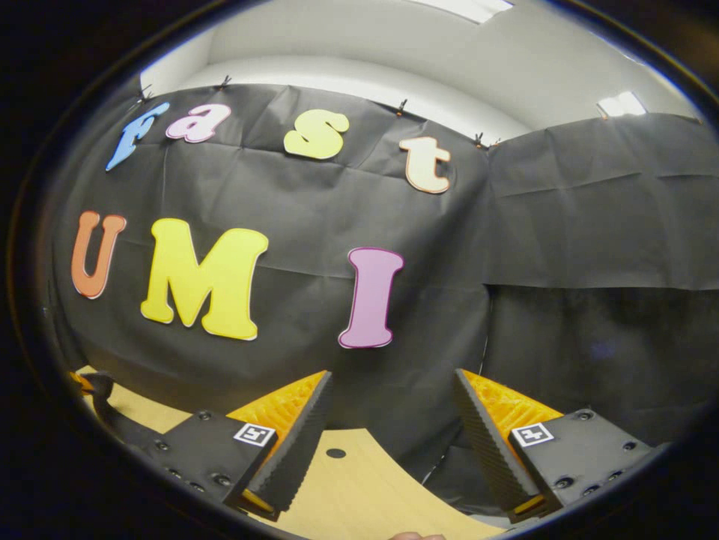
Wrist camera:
Depth to the spot at pixel 375,250, please. In mm, please. Tell me briefly. Answer: 918 millimetres or so.
Is the spot at pixel 287,244 set back farther from the camera than the spot at pixel 327,123? (yes/no) Answer: no
What's the distance to the spot at pixel 413,246 from the camera position, in mm? Tell me briefly. Answer: Around 976 millimetres.
What's the camera's distance to the spot at pixel 306,344, in mm? Tell me briefly. Answer: Somewhere near 767 millimetres.
